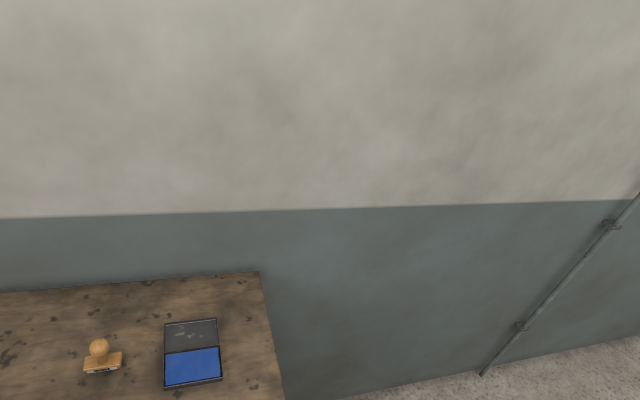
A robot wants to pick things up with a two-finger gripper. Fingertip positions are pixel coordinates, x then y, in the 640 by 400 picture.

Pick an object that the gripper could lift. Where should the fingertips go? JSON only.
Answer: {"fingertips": [[85, 353], [115, 347]]}

